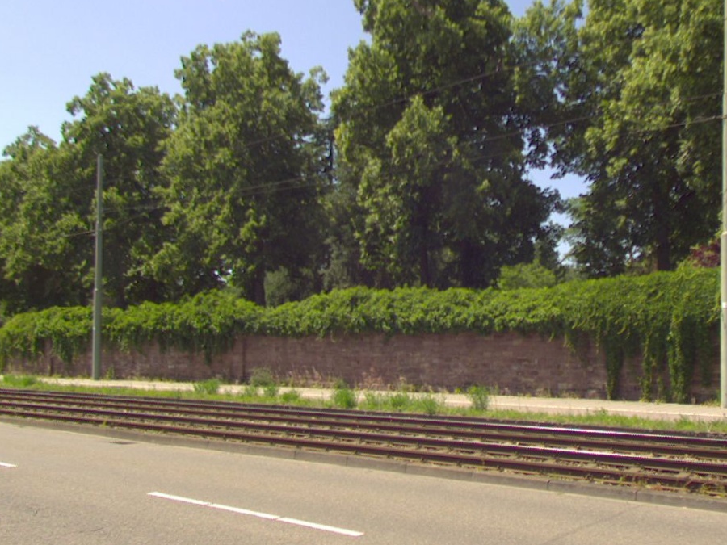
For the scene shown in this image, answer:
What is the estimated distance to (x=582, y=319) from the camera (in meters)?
21.0

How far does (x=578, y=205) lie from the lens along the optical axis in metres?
32.1

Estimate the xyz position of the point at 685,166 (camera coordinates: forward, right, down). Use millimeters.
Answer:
(24971, 10021, -3179)

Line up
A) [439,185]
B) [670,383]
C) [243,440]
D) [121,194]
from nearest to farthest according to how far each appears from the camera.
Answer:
[243,440] < [670,383] < [439,185] < [121,194]

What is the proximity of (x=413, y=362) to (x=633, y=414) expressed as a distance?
29.3 ft

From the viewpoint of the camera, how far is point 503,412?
1745 cm

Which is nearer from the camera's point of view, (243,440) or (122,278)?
(243,440)

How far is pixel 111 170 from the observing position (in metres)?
42.7

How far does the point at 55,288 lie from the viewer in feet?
167

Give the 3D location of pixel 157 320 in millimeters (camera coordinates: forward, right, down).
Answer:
(33800, -8501, 1998)

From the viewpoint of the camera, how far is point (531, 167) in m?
28.1

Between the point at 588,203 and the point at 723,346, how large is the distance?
46.3ft

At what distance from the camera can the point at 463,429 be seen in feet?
53.5

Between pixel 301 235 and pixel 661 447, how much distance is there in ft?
96.1

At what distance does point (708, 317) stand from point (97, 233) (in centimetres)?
2758

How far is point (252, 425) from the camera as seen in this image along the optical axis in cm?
1796

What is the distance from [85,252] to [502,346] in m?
26.4

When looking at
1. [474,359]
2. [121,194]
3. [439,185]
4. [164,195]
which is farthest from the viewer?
[121,194]

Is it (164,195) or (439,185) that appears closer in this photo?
(439,185)

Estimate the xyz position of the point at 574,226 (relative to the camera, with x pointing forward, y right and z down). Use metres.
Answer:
(32.82, 8.65, -1.83)

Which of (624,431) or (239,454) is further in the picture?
(624,431)

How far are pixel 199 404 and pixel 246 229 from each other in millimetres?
11003

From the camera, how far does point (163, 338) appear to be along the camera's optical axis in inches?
1344
